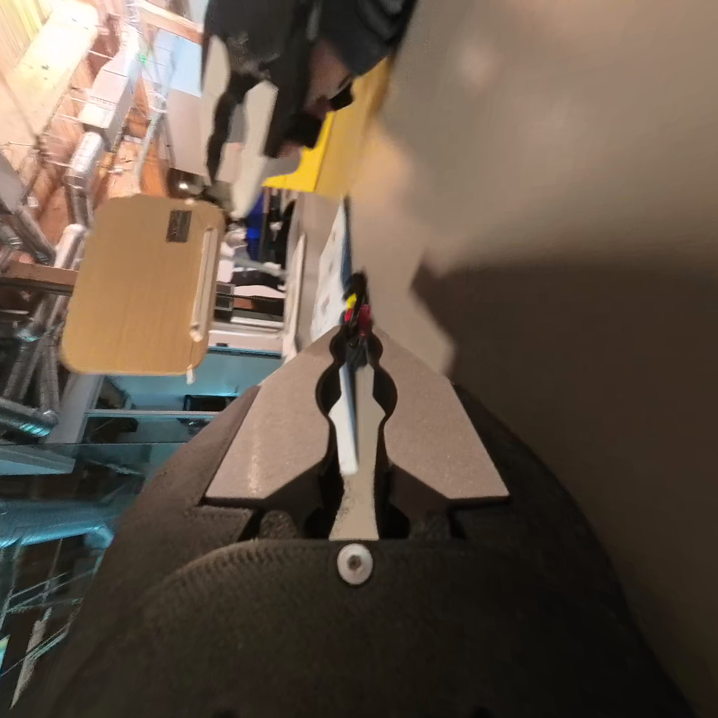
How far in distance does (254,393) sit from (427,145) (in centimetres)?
16.4

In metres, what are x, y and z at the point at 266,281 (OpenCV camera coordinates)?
(-1.039, -0.875, 3.395)

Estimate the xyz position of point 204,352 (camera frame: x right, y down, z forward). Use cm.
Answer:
(-26.8, -1.1, 52.2)

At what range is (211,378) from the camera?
4510mm

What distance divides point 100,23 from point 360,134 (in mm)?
6639

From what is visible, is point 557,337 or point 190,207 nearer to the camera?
point 557,337

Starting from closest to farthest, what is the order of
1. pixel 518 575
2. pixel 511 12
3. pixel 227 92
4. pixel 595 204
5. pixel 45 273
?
pixel 518 575, pixel 595 204, pixel 511 12, pixel 227 92, pixel 45 273

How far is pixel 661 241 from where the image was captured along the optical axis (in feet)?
0.216

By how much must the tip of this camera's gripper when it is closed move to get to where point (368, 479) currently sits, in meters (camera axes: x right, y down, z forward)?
(0.006, 0.093, 0.042)

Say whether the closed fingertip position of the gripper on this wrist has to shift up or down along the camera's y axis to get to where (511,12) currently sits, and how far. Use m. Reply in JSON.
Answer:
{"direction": "up", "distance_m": 0.118}

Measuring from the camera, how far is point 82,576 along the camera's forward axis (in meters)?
4.398

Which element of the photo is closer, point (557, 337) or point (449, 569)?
point (449, 569)

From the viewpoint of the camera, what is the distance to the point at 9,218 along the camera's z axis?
2483 millimetres

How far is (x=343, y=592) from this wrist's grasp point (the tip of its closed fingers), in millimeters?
117

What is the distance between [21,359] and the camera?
276.0cm

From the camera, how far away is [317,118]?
0.233 meters

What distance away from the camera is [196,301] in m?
0.517

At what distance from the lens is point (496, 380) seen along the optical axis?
105 millimetres

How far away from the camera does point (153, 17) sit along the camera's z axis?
4347 mm

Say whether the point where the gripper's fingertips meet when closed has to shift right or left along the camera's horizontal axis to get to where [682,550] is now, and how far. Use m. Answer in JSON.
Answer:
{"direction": "right", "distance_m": 0.062}

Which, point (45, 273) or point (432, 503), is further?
point (45, 273)

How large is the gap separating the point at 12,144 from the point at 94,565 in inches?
219.01

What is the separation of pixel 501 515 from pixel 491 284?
80 millimetres

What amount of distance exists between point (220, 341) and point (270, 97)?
4398 millimetres

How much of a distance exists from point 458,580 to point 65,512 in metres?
5.581

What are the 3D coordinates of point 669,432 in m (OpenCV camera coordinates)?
(0.063, 0.015, 0.061)

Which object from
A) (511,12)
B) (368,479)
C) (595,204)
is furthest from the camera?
(368,479)
